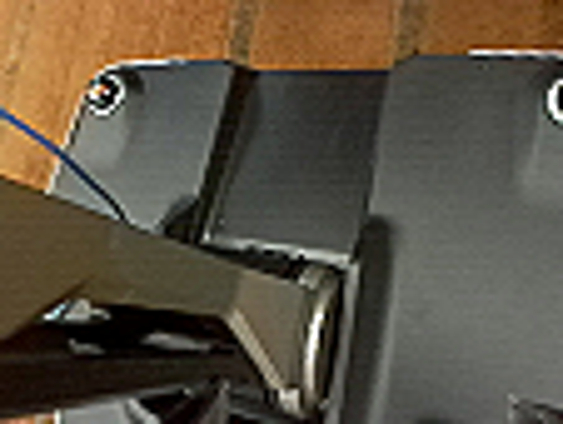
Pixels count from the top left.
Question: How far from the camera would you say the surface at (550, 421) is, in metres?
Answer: 0.102m.

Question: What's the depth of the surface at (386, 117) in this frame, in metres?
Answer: 0.424m.

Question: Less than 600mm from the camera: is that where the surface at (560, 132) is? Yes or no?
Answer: Yes.

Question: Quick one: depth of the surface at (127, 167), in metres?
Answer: 0.549m.

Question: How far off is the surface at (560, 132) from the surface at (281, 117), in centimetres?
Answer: 28.2cm.

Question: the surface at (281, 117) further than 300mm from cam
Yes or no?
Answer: Yes.

